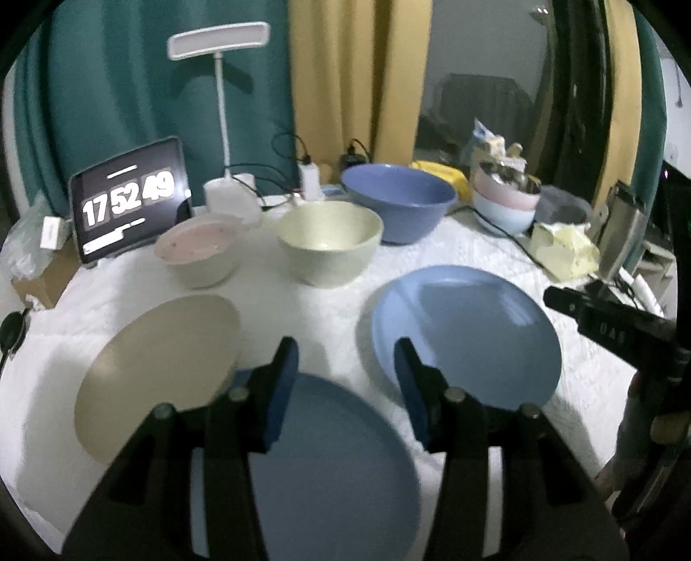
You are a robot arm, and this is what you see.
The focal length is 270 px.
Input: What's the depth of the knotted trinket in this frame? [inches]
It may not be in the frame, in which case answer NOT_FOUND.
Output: NOT_FOUND
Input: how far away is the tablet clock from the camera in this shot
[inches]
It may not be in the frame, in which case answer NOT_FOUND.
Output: 13.3 in.
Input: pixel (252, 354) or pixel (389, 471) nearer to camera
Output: Pixel (389, 471).
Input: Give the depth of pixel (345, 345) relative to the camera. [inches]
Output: 9.5 in.
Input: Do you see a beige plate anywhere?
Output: Yes.
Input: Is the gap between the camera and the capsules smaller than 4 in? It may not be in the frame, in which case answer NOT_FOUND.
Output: NOT_FOUND
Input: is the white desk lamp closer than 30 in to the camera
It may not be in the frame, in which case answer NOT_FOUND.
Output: Yes.
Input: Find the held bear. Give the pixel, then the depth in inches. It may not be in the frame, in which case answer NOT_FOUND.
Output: NOT_FOUND
